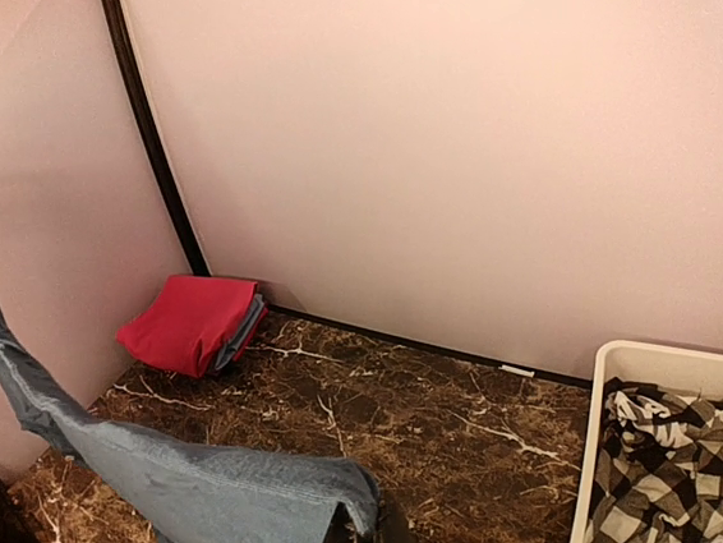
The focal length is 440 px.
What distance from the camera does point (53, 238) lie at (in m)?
0.736

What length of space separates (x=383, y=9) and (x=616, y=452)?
25.41 inches

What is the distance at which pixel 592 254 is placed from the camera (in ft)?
1.875

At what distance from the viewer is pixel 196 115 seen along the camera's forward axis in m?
0.810

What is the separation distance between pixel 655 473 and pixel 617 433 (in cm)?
8.9

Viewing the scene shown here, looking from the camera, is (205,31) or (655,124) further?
(205,31)

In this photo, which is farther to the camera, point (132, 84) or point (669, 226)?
point (132, 84)

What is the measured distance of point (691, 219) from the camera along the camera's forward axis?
1.523 ft

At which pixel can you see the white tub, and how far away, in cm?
(678, 363), 47.5 cm

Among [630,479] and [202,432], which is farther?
[202,432]

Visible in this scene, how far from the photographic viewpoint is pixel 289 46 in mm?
626

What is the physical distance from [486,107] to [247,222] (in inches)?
22.37

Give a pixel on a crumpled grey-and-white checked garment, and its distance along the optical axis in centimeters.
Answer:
(666,483), 40.6 centimeters

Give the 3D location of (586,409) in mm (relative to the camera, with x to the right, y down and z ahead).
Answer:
(366, 222, 621)

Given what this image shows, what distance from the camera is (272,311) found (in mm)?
983

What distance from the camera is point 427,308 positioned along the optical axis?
2.599 ft

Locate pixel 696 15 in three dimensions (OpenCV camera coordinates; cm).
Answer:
(37.7, -29.4, 33.5)

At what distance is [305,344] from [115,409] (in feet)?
1.422

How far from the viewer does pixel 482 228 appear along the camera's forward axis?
0.645 metres
